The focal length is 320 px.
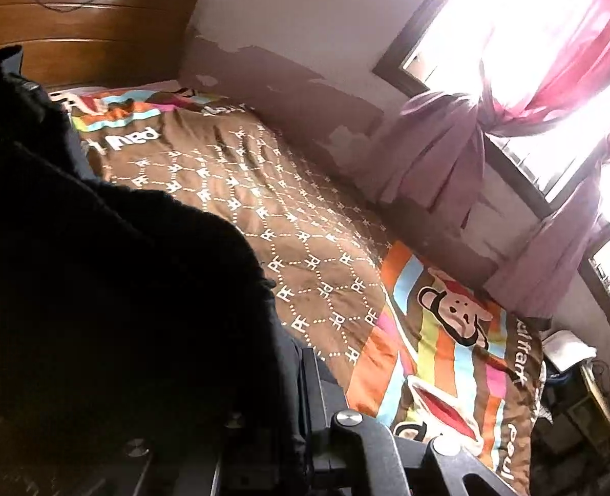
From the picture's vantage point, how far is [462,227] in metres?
1.11

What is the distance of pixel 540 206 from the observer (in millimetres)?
995

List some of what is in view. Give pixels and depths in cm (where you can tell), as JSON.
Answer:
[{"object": "brown patterned bedcover", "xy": [294, 238], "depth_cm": 66.5}, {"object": "wooden headboard", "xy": [54, 17]}, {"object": "bright window", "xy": [550, 48]}]

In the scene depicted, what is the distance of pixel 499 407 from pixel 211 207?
96.2 centimetres

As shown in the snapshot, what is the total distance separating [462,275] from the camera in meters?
1.19

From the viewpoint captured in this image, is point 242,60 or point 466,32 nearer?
point 466,32

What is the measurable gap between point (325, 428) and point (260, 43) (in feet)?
4.58

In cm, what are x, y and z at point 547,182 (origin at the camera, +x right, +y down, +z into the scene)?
(102.4, -30.3, 101.6)

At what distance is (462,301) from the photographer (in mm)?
1034

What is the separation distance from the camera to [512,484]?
0.54 meters

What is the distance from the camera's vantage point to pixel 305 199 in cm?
92.2

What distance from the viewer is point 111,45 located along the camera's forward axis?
815 millimetres

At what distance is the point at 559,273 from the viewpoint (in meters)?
0.97

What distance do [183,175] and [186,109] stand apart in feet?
1.40

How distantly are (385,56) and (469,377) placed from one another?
113.3 cm

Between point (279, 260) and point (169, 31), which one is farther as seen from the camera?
point (169, 31)

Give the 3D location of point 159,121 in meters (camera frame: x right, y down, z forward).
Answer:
(-0.425, -0.386, 0.812)

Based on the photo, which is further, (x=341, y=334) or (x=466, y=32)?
(x=466, y=32)
